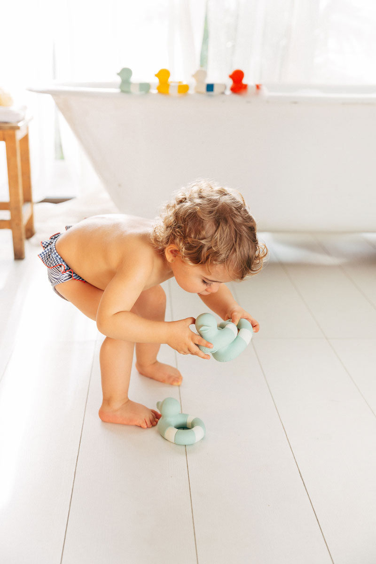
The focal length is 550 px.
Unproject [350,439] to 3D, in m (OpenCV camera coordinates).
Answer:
(0.35, 0.34, 1.19)

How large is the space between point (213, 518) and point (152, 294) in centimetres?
53

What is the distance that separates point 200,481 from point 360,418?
0.43 meters

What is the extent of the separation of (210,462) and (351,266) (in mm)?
1283

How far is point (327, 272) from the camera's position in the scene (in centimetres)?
209

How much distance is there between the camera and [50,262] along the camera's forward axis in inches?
49.3

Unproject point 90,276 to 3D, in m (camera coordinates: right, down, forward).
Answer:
(-0.22, -0.01, 1.22)

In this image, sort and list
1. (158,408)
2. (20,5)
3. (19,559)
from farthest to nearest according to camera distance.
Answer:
(20,5) > (158,408) > (19,559)

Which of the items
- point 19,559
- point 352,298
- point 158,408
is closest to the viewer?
point 19,559

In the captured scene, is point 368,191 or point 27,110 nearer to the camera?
point 368,191

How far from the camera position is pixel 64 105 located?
182 centimetres

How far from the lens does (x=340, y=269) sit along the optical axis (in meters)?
2.13

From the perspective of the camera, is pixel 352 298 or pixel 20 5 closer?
pixel 352 298

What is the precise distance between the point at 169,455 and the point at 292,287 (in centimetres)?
99

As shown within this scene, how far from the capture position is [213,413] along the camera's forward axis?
1.25 m

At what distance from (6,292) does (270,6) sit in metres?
1.79

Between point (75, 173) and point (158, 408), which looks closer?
point (158, 408)

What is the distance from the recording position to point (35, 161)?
8.68ft

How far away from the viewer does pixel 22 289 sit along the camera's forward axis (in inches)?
71.3

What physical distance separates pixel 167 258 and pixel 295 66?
6.40ft

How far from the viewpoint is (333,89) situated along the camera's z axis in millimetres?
2445

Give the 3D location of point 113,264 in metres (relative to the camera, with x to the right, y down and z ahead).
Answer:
(-0.16, -0.04, 1.15)

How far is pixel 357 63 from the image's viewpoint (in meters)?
2.73
